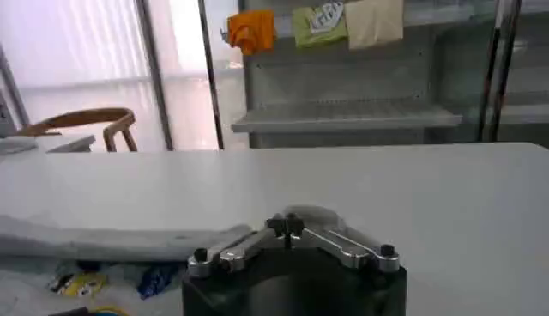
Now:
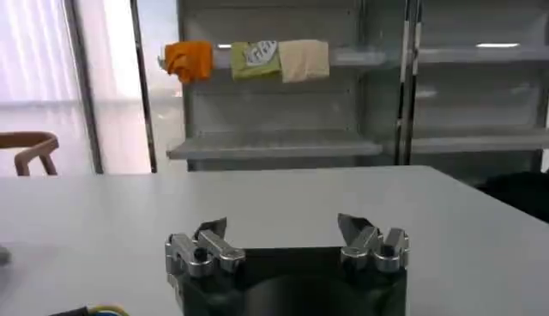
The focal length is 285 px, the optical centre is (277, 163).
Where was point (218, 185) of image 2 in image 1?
[290, 163]
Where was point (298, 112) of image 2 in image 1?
[362, 79]
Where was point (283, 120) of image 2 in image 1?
[346, 89]
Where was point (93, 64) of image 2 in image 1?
[159, 41]
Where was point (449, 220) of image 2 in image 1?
out of view
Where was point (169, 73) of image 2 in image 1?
[232, 46]
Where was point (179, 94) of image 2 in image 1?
[240, 66]
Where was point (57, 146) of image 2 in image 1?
[134, 120]
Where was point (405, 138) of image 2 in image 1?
[493, 107]
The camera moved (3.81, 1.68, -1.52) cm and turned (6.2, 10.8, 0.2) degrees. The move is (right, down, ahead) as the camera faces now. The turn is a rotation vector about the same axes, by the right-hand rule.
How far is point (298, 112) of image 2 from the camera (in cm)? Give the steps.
Same point in image 1: (362, 79)
Lens distortion: small
Corrected for the turn = (362, 79) rotated by (-6.2, -10.8, -0.2) degrees = (304, 114)
Disparity in x = 304 - 298 = 6 px, too small to triangulate
Depth ≈ 151.2 cm
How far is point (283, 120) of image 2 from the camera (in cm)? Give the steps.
Same point in image 1: (346, 89)
Lens distortion: small
Corrected for the turn = (346, 89) rotated by (-6.2, -10.8, -0.2) degrees = (290, 123)
Disparity in x = 290 - 283 = 7 px, too small to triangulate
Depth ≈ 152.7 cm
